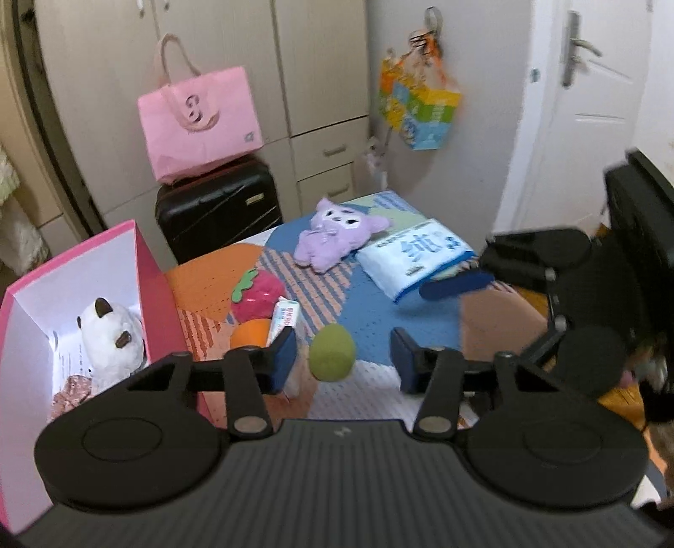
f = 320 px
<question>Counting the red strawberry plush at (x=257, y=295) and the white plush bear at (x=112, y=337), how many lie further left in the image than the white plush bear at (x=112, y=337): none or one?</question>
<answer>None</answer>
<question>In the camera image, which one lacks the other on its right side: the red strawberry plush at (x=257, y=295) or the white plush bear at (x=112, y=337)?</question>
<answer>The red strawberry plush</answer>
